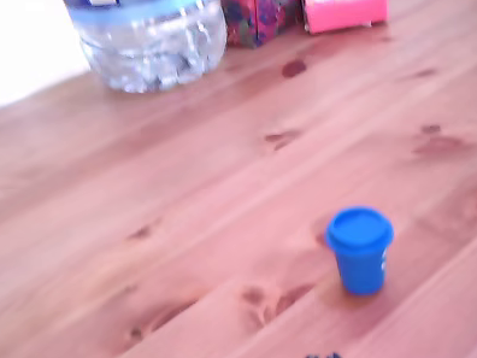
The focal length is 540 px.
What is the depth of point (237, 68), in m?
0.583
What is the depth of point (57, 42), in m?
0.596
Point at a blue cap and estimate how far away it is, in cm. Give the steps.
Pixel: (358, 232)
Edges: (328, 230), (393, 230)
Apparent size = 393 - 328 = 65 px
Physical size ~ 3.4 cm
Distance = focal length * physical size / apparent size = 540 * 3.4 / 65 = 28.2 cm
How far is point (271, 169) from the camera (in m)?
0.423
